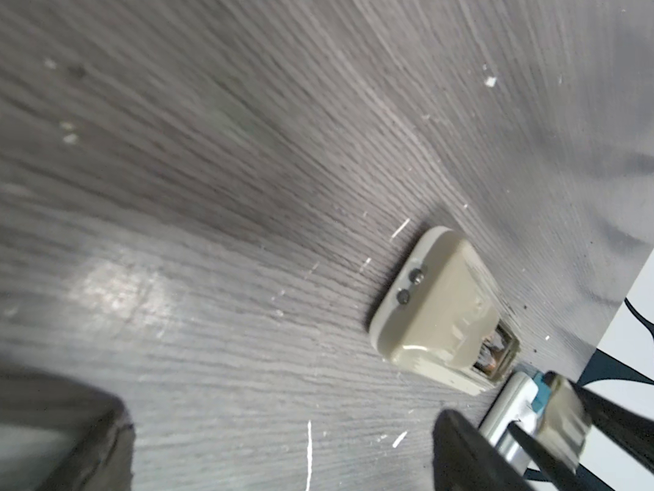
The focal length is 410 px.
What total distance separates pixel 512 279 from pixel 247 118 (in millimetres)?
219

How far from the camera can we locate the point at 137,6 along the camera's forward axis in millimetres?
60

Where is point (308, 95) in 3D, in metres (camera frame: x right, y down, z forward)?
(-0.005, -0.033, 0.093)

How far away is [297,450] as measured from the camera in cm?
16.4

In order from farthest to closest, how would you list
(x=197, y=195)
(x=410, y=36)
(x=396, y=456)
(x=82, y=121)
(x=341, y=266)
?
(x=396, y=456) → (x=341, y=266) → (x=410, y=36) → (x=197, y=195) → (x=82, y=121)

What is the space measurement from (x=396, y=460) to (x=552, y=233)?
16.0cm

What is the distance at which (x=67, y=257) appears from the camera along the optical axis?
7.0cm

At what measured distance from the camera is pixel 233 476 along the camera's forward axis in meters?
0.140

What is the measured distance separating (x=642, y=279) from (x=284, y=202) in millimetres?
845

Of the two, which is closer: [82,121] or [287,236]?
[82,121]

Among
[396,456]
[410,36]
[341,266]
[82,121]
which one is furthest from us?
[396,456]

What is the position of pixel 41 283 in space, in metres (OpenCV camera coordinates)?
(-0.051, 0.006, 0.068)

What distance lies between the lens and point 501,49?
0.142 metres

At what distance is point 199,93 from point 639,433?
0.665 ft

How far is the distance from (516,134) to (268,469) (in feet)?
0.517

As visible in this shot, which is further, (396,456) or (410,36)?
(396,456)

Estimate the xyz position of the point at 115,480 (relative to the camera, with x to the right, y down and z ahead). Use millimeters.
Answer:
(-43, 44, 84)

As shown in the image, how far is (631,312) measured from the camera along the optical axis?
2.478 ft

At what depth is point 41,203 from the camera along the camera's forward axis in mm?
63

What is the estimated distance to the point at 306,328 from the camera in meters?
0.133

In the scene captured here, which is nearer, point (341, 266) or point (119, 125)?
point (119, 125)

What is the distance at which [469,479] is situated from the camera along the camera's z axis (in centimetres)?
8.8
